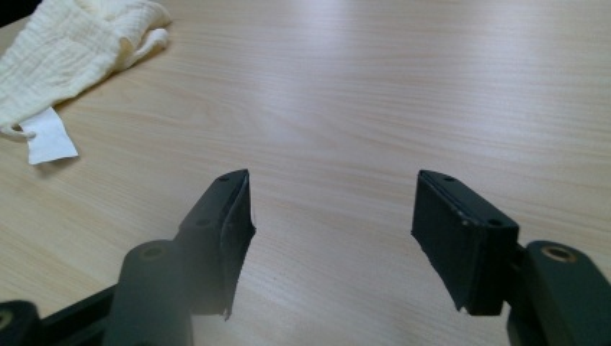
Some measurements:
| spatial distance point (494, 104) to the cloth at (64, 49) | 0.40 m |
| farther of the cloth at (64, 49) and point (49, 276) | the cloth at (64, 49) |
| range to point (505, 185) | 0.17 m |
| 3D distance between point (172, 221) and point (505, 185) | 0.18 m |
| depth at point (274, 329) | 0.13 m |
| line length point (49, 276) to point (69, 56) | 0.26 m |
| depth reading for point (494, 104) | 0.21 m |
